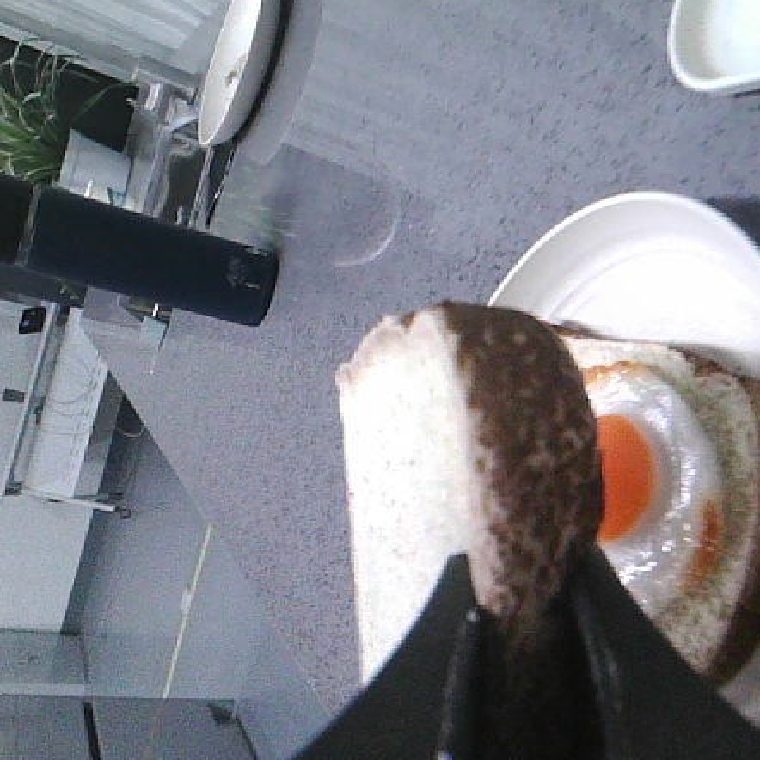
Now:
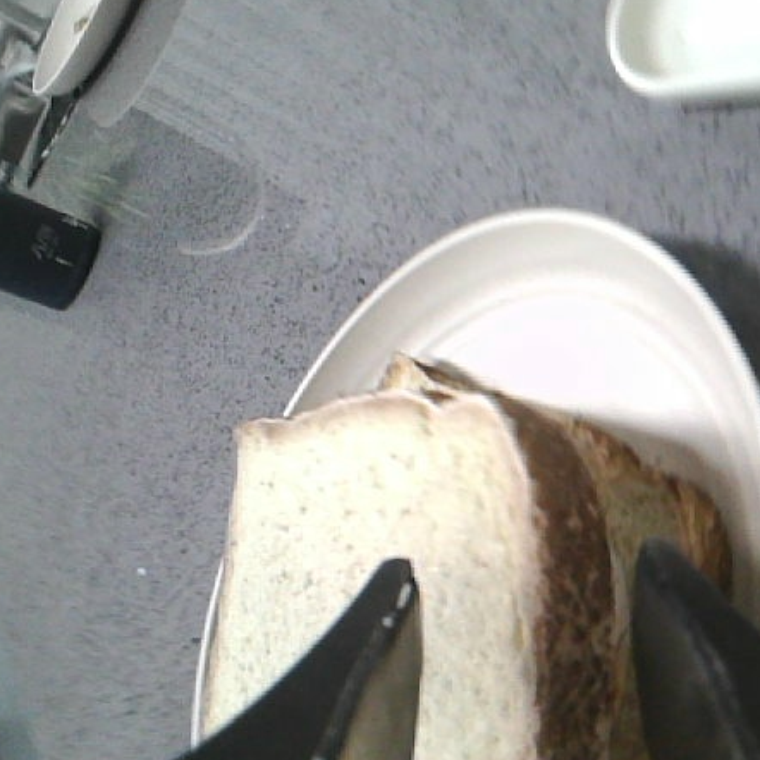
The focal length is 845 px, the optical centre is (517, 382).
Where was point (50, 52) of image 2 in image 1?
[210, 106]
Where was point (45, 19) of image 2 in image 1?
[196, 75]
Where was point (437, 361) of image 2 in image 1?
[563, 321]
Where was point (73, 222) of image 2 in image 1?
[254, 251]
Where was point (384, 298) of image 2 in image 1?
[519, 279]
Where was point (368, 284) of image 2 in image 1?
[503, 269]
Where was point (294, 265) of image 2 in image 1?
[442, 262]
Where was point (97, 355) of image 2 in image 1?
[292, 359]
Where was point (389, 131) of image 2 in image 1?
[505, 140]
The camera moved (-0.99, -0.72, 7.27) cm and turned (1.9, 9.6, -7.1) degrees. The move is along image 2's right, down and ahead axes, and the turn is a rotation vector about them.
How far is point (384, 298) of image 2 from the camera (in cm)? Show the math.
Match in image 1: (519, 279)
Lens distortion: small
Corrected for the turn = (519, 279) rotated by (-1.9, -9.6, 7.1) degrees = (388, 298)
Disparity in x = 388 − 384 = 4 px, too small to triangulate
Depth by eye ≈ 27.2 cm
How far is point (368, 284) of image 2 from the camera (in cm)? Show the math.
Match in image 1: (503, 269)
Lens distortion: small
Corrected for the turn = (503, 269) rotated by (-1.9, -9.6, 7.1) degrees = (373, 286)
Disparity in x = 373 − 368 = 5 px, too small to triangulate
Depth by eye ≈ 33.5 cm
